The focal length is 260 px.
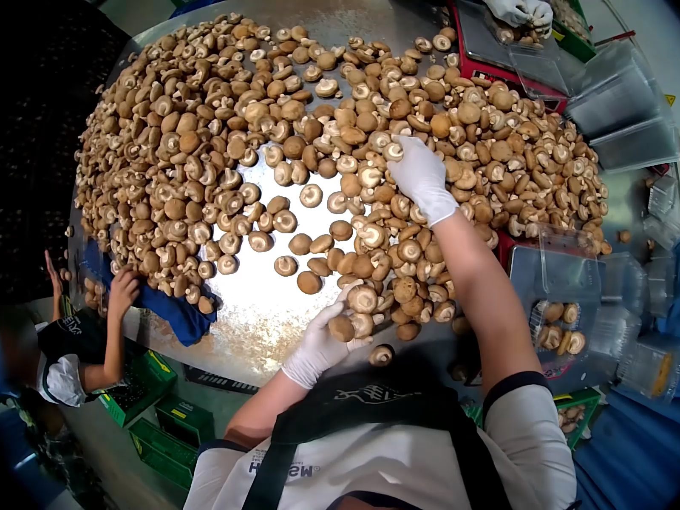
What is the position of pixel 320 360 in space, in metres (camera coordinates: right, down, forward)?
(-0.031, 0.163, 0.382)

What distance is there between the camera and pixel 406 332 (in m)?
0.461

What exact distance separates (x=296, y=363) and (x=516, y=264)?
39.9 cm

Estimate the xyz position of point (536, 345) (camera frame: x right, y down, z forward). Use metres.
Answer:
(0.324, 0.152, 0.322)

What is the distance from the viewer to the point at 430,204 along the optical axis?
33.5 centimetres

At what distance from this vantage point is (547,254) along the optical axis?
0.353m

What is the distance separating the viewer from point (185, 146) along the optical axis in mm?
397

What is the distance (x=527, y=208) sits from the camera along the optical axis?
38.5 cm

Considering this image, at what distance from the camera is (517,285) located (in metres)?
0.372

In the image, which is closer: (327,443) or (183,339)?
(327,443)

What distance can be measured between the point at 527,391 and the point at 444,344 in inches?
13.89

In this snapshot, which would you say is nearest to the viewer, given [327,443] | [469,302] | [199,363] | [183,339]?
[327,443]

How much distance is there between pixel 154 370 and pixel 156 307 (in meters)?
1.465

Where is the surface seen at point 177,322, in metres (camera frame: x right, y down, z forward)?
(-0.352, 0.144, 0.472)

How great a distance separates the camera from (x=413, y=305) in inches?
17.58

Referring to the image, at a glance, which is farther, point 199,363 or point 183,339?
point 199,363

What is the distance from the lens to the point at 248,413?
1.143ft

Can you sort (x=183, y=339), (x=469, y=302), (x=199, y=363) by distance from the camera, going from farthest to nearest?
(x=199, y=363), (x=183, y=339), (x=469, y=302)

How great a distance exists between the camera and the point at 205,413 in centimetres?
135.8

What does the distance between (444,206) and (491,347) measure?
0.633 ft

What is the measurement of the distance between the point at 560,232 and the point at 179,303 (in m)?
0.842

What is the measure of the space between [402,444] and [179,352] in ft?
1.880
